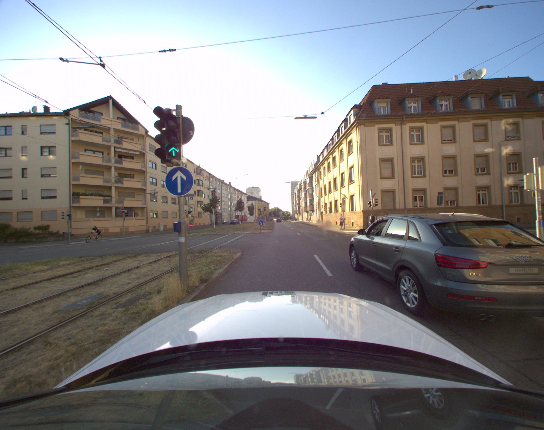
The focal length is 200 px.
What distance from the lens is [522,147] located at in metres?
21.5

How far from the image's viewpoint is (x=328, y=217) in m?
35.3

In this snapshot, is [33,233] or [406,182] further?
[33,233]

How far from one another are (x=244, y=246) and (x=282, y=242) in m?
2.58

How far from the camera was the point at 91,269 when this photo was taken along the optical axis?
6.51 metres

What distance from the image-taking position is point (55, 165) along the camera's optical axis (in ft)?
86.4

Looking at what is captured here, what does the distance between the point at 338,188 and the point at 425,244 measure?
90.8 ft

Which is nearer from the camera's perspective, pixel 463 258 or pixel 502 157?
pixel 463 258

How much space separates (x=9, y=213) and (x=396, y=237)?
42795 mm

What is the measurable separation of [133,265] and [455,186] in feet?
93.0

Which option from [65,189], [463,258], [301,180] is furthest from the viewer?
[301,180]

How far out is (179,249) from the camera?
32.4ft

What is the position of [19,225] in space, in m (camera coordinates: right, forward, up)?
(-32.90, 26.12, -1.52)

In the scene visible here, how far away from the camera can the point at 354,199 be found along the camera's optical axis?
2417 cm

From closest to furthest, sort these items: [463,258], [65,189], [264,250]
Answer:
1. [463,258]
2. [264,250]
3. [65,189]

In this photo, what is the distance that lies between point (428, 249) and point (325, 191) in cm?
3625

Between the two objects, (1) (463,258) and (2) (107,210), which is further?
(2) (107,210)

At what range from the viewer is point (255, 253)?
8594mm

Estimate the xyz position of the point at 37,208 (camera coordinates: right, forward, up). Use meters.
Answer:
(-30.66, 26.19, 0.64)

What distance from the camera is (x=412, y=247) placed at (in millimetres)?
3163

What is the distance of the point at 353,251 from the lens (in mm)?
5939

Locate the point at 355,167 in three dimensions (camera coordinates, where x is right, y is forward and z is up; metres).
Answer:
(9.10, 23.22, 5.20)

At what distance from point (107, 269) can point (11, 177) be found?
36.1 meters
